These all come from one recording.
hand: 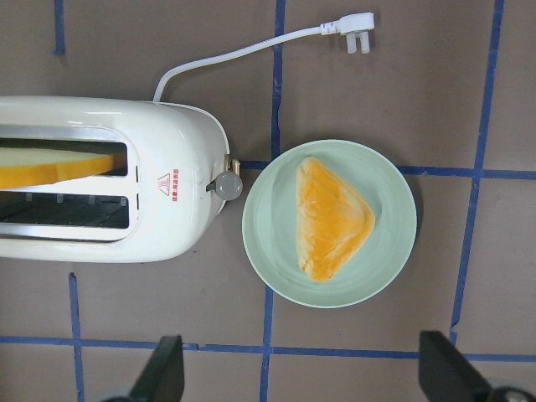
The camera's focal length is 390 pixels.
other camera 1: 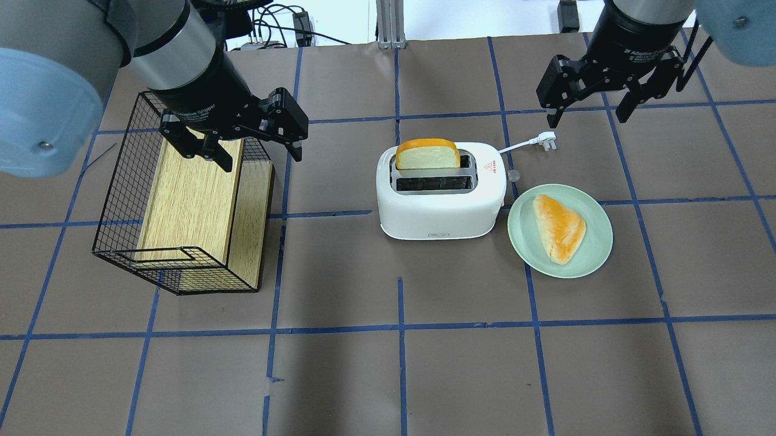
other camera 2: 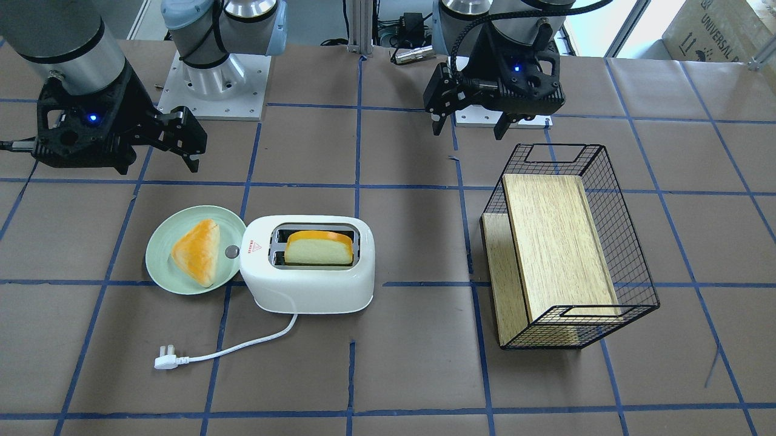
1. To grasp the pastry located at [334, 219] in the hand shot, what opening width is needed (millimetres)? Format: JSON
{"answer_mm": 86}
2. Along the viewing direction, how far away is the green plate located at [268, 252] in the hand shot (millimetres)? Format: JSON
{"answer_mm": 465}
